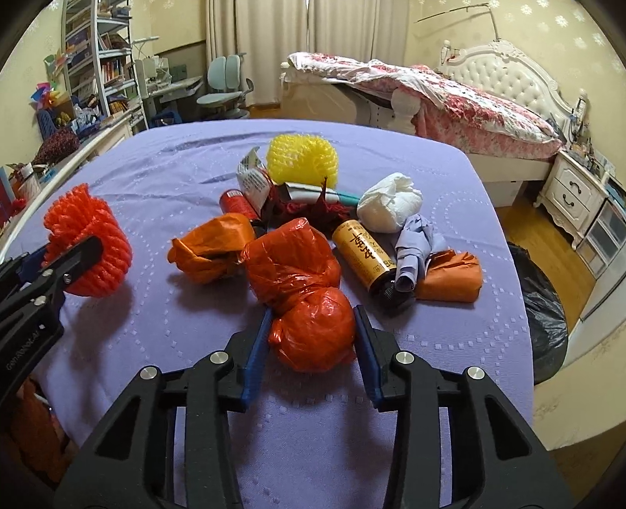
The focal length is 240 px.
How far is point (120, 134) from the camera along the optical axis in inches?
32.68

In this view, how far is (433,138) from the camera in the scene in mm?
689

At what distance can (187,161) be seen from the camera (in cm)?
29.1

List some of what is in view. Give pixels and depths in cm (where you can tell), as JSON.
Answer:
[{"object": "orange bag", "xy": [212, 250], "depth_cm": 13.4}, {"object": "red can", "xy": [236, 203], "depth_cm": 18.3}, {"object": "knotted red plastic bag", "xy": [301, 290], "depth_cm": 11.1}, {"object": "black trash bag", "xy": [545, 313]}, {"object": "white wad", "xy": [391, 203], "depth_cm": 16.6}, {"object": "yellow foam net", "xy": [303, 160]}]

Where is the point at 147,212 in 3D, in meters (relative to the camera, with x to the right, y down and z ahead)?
(-0.178, -0.045, 0.215)

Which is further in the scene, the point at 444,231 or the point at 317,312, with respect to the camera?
the point at 444,231

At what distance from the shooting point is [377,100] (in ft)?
2.201

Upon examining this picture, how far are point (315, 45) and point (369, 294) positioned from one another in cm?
310.2

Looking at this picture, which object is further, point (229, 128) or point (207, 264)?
point (229, 128)

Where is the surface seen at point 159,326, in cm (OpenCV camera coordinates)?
(-10.1, 4.7, 13.1)

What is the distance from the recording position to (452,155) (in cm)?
30.5

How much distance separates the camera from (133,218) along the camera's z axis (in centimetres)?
20.8

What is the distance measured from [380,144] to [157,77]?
2617 millimetres

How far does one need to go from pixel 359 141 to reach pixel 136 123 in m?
1.872

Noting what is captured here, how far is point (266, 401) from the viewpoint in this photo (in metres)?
0.106

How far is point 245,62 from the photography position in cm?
201.2

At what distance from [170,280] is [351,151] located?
259mm

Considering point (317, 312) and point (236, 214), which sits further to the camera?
point (236, 214)
